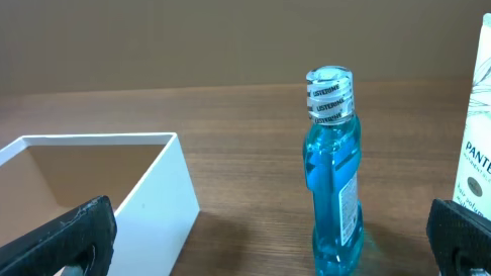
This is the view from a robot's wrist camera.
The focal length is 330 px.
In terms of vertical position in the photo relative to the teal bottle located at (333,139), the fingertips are further down.
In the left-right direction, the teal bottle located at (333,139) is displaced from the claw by 3.5 cm to the right.
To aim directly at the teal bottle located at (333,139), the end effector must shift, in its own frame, down.
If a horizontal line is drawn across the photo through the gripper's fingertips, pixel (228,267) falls below it.
